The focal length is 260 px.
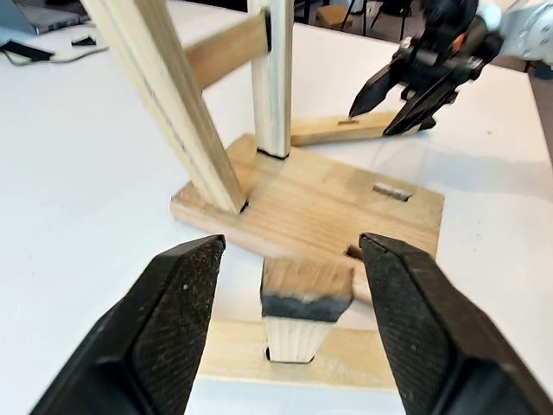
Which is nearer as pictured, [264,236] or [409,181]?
[264,236]

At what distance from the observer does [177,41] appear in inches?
5.37

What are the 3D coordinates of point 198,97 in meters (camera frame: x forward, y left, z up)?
(0.161, 0.052, 0.078)

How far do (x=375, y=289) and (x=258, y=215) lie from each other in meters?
0.168

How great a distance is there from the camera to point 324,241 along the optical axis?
23.1 cm

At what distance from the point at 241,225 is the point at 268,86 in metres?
0.128

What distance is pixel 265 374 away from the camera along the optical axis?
0.166m

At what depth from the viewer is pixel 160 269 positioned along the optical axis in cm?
6.8

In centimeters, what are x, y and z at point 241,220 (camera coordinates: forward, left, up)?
(24.1, 3.8, 0.3)

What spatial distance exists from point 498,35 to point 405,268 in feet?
1.093

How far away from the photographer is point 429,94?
25.7cm

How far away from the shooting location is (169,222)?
26.7 centimetres

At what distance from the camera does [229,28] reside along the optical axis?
6.97 inches

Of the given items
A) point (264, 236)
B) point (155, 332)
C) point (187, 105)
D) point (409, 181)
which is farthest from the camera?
point (409, 181)

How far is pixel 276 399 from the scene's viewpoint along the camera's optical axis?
0.172 meters

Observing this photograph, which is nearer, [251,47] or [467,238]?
[251,47]

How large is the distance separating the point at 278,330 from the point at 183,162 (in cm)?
14.5

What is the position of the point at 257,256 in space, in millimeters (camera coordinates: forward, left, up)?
(244, 23, -30)

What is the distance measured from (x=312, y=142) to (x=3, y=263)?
344mm

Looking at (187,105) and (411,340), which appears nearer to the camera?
(411,340)

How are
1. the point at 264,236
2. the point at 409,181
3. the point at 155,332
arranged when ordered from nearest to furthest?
the point at 155,332 → the point at 264,236 → the point at 409,181

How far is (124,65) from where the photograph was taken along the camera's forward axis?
5.54 inches

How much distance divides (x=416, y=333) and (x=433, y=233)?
0.213m
